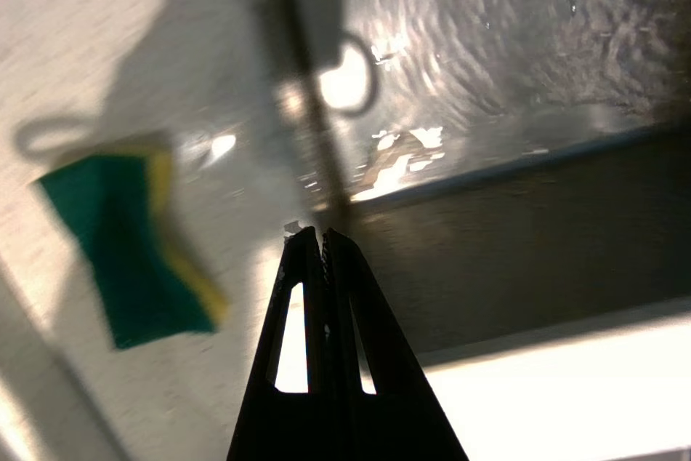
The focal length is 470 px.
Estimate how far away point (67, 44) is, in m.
0.204
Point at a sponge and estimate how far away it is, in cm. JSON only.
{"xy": [142, 311], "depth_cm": 23.4}
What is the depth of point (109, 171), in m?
0.218
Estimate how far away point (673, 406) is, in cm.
27.6
